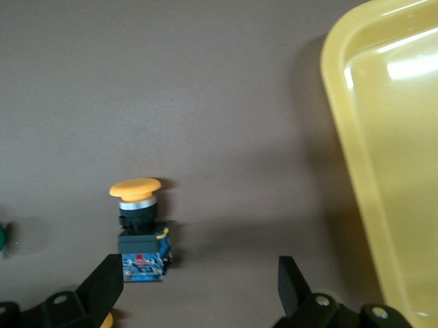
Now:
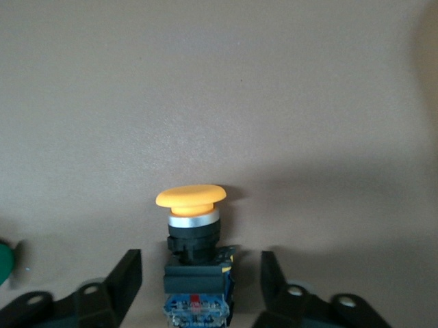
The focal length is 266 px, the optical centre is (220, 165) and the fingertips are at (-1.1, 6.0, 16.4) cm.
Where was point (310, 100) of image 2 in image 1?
[221, 115]
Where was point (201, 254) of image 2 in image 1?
[143, 227]
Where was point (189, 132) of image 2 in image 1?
[135, 139]
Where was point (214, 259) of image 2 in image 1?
[153, 230]
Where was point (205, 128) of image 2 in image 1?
[147, 136]
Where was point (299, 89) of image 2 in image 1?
[213, 108]
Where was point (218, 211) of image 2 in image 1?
[156, 197]
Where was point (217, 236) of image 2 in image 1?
[155, 215]
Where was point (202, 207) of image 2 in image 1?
[143, 195]
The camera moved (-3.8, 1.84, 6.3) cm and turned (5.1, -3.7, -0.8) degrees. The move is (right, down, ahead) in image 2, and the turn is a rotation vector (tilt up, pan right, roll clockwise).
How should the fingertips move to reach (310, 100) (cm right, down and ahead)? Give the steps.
Match in image 1: (221, 115)
Lens distortion: small
With the camera's turn undone = (221, 115) rotated by (-5.1, 3.7, 0.8) degrees = (239, 139)
Shift in x = 239 - 310 = -71 px
Pixels from centre = 239 - 220 = 19 px
Depth = (focal length * move right - pixels from centre * move ahead) / shift = (266 * (-3.8) - 19 * 6.3) / (-71) = (-1010.8 - 119.7) / (-71) = -1130.5 / (-71) = 15.9 cm
Right of the camera = (x - centre x) * depth / focal length = (310 - 220) * 15.9 / 266 = 5.4 cm
Down from the camera = (y - centre y) * depth / focal length = (100 - 165) * 15.9 / 266 = -3.9 cm
From the fingertips = (right, down, depth) - fingertips = (5.4, -3.9, 15.9) - (-1.1, 6.0, 16.4) = (6.5, -9.9, -0.5) cm
Would closing now pinch that exact spot? no
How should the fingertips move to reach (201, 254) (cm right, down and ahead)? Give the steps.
Match in image 1: (143, 227)
Lens distortion: small
With the camera's turn undone = (143, 227) rotated by (-5.1, 3.7, 0.8) degrees = (159, 250)
Shift in x = 159 - 201 = -42 px
Pixels from centre = 159 - 220 = -61 px
Depth = (focal length * move right - pixels from centre * move ahead) / shift = (266 * (-3.8) - (-61) * 6.3) / (-42) = (-1010.8 - (-384.3)) / (-42) = -626.5 / (-42) = 14.9 cm
Right of the camera = (x - centre x) * depth / focal length = (201 - 220) * 14.9 / 266 = -1.1 cm
Down from the camera = (y - centre y) * depth / focal length = (254 - 165) * 14.9 / 266 = 5.0 cm
From the fingertips = (right, down, depth) - fingertips = (-1.1, 5.0, 14.9) - (-1.1, 6.0, 16.4) = (0.0, -1.0, -1.5) cm
Would closing now pinch that exact spot? maybe
